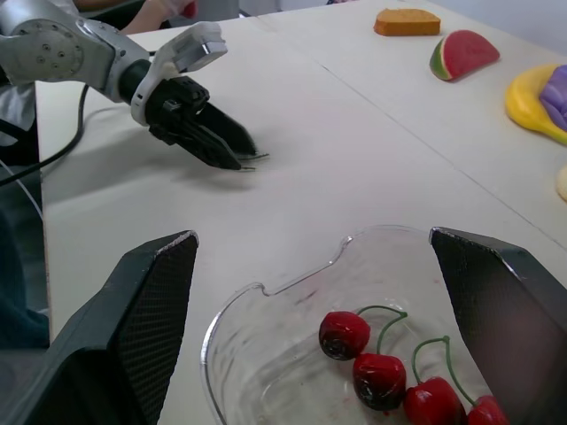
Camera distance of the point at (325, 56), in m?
0.552 m.
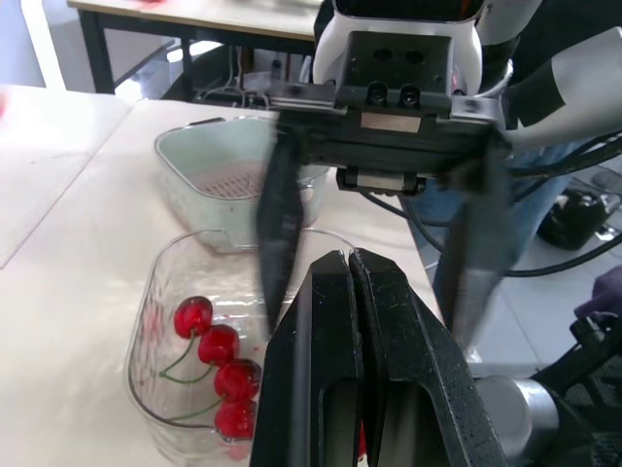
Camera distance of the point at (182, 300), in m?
0.313 m.
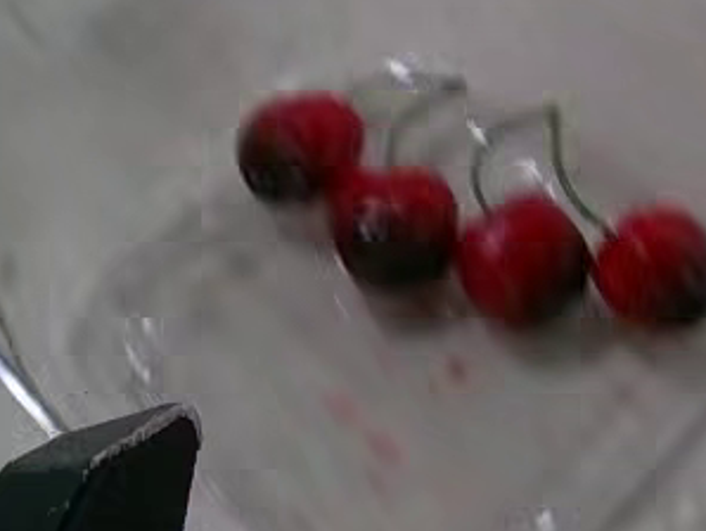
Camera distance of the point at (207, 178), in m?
0.254 m.
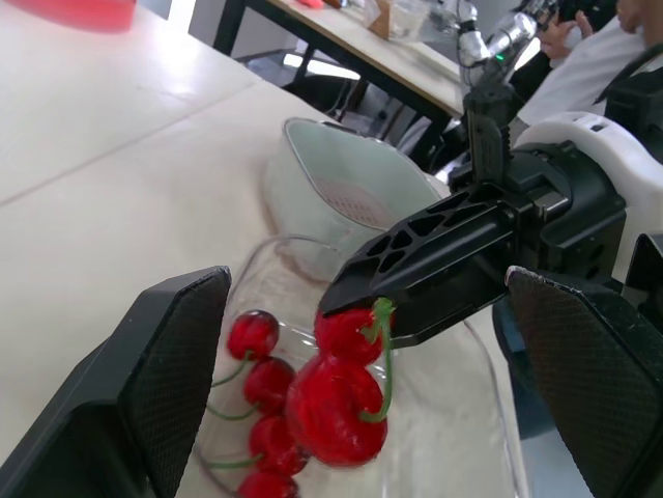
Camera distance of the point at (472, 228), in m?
0.128 m.
